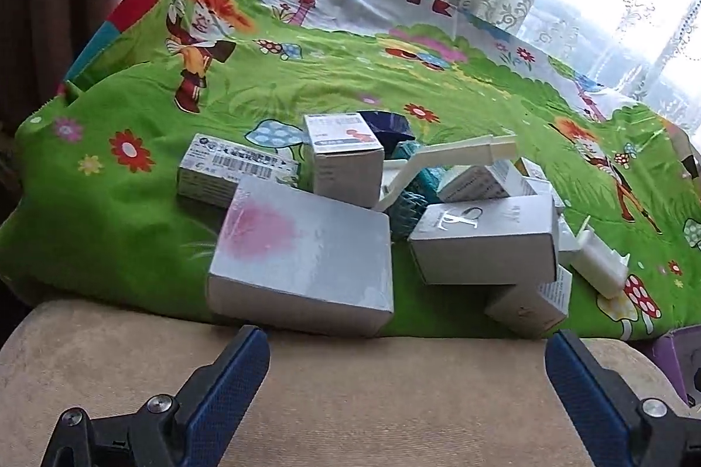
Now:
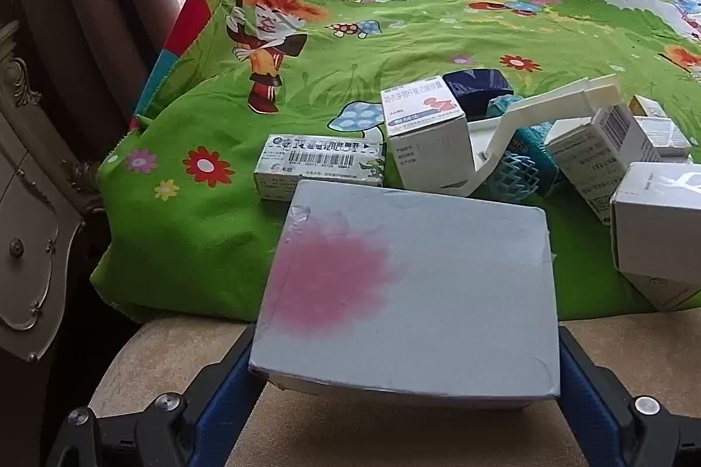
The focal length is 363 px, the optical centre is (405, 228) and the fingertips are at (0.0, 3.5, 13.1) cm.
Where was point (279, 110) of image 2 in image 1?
[200, 112]
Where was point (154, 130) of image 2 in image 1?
[85, 102]
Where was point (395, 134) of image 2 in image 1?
[322, 153]
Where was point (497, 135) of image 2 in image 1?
[402, 173]
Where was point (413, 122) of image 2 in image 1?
[338, 145]
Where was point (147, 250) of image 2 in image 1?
[60, 223]
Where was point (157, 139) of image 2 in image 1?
[86, 111]
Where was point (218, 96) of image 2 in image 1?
[149, 82]
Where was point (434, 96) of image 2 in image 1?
[355, 129]
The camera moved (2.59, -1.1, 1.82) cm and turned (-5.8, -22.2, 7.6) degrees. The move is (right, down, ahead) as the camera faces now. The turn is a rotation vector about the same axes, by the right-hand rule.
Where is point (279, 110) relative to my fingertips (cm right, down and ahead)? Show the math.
Same point in image 1: (200, 112)
Lens distortion: too large to triangulate
Depth ≈ 26.2 cm
Right of the camera ≈ -9.9 cm
Down from the camera ≈ -9.3 cm
From the fingertips = (right, down, depth) - fingertips = (-9.9, -9.3, 26.2) - (0.0, 3.5, 13.1) = (-9.9, -12.8, 13.1) cm
Would closing now pinch that exact spot? no
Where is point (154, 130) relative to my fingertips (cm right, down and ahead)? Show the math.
Same point in image 1: (85, 102)
Lens distortion: too large to triangulate
Depth ≈ 19.8 cm
Right of the camera ≈ -17.2 cm
Down from the camera ≈ -6.7 cm
From the fingertips = (right, down, depth) - fingertips = (-17.2, -6.7, 19.8) - (0.0, 3.5, 13.1) = (-17.2, -10.2, 6.7) cm
Would closing now pinch that exact spot? no
